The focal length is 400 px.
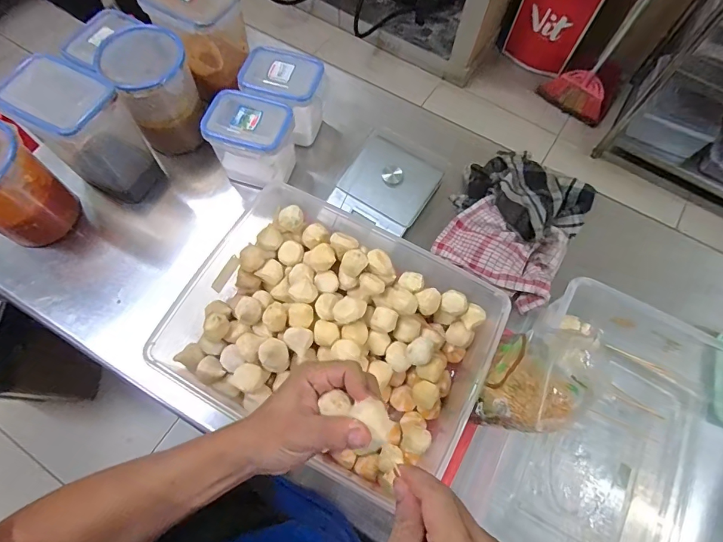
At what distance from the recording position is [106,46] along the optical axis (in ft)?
2.008

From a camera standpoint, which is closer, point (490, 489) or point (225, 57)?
point (490, 489)

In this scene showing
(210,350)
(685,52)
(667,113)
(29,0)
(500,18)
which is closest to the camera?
(210,350)

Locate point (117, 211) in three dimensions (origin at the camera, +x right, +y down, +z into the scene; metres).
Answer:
(-0.422, -0.103, 0.692)

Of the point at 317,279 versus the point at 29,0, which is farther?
the point at 29,0

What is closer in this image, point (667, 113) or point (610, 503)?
point (610, 503)

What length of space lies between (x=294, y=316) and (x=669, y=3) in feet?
6.255

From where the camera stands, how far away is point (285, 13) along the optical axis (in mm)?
1894

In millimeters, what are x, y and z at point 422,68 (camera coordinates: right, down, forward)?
(277, -921, 1847)

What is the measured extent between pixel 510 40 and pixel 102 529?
2.117 metres

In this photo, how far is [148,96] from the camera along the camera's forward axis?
0.590m

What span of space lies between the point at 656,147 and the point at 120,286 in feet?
5.940

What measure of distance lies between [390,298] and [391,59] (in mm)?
1684

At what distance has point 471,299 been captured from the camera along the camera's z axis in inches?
21.23

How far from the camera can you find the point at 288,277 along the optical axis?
550mm

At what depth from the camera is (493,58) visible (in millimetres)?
1852

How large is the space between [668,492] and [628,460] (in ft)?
0.202

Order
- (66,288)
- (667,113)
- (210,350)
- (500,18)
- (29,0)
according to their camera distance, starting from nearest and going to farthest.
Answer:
(210,350) → (66,288) → (667,113) → (500,18) → (29,0)

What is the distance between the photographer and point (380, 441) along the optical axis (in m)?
0.277

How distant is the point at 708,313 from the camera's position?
0.762m

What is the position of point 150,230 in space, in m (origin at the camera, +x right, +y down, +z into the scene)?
(-0.395, -0.075, 0.751)

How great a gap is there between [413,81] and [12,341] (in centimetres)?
177.1

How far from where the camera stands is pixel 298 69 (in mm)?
642
